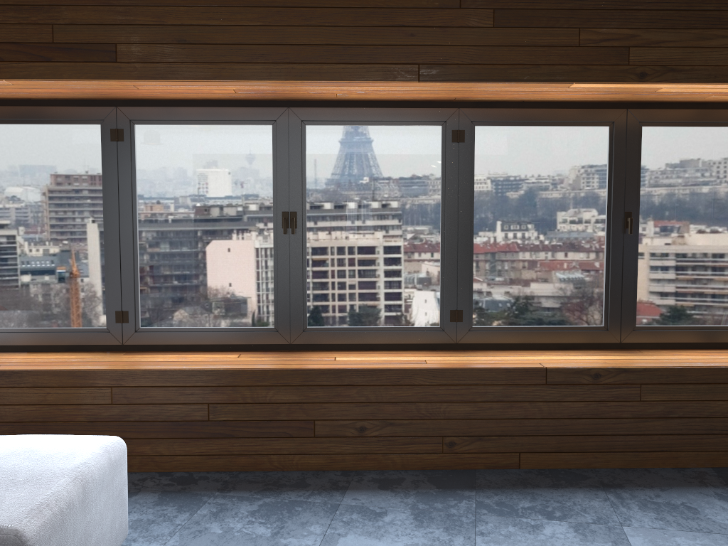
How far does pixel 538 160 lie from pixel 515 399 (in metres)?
1.37

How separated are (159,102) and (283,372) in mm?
1665

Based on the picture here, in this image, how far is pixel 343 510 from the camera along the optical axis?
2.78m

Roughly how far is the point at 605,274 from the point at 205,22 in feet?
8.41

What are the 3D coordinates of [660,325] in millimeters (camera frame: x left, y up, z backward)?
(-1739, -318, -3693)

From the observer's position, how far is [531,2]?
121 inches

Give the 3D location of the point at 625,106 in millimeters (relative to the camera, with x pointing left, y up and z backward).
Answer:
(-1487, 941, -3588)

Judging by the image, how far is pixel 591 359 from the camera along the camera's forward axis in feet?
11.2

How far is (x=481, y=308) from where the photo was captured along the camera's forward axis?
366cm

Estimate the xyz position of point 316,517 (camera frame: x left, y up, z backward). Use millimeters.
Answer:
(203, -1056, -2704)

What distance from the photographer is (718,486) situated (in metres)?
3.03

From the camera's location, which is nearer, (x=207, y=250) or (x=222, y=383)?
(x=222, y=383)

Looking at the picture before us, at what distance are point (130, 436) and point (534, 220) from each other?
8.13 feet

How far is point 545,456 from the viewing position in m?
3.25

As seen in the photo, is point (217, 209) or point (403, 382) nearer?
point (403, 382)

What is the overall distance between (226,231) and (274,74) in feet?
3.16

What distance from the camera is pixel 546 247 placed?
3.65 meters

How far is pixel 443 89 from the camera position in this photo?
327 cm

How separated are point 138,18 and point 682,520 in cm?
337

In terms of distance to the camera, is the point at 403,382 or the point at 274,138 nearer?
the point at 403,382

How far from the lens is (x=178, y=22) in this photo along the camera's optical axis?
120 inches
